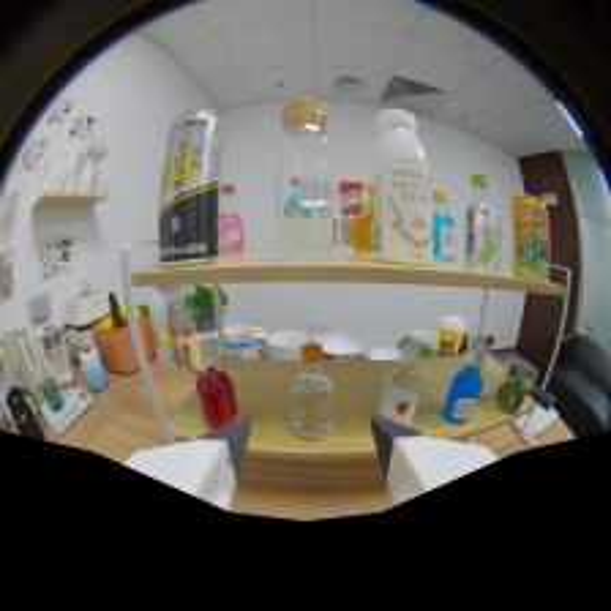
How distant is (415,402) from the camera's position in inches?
7.97

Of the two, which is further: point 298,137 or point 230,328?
point 230,328

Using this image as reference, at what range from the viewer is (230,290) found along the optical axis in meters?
2.056

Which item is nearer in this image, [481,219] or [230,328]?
[481,219]

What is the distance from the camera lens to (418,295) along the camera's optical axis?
2017 mm

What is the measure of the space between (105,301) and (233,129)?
1.961 m

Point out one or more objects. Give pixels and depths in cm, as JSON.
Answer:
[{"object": "small pink bottle", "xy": [233, 222], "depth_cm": 27.4}, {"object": "orange label", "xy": [309, 418], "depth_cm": 20.2}, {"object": "red bottle", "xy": [216, 396], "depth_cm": 20.4}, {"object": "counter", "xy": [115, 407], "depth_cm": 40.1}, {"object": "white milk bottle", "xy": [399, 189], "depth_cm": 15.9}, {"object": "orange holder", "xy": [118, 345], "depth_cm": 51.4}]

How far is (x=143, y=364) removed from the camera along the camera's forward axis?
0.577 feet

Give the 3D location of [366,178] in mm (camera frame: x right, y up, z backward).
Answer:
(522, 1100, -1780)

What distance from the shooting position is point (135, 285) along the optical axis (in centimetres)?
16.0

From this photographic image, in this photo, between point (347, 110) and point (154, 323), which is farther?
point (347, 110)

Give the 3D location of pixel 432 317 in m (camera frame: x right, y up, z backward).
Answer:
(1.216, -0.102, -2.065)

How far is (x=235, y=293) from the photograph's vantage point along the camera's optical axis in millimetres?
2061

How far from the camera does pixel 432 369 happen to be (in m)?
0.337

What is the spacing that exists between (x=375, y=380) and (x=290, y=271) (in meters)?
0.236

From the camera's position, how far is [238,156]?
1755 mm

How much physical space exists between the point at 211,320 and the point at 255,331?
2.705 feet

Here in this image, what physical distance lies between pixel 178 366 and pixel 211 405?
537 mm
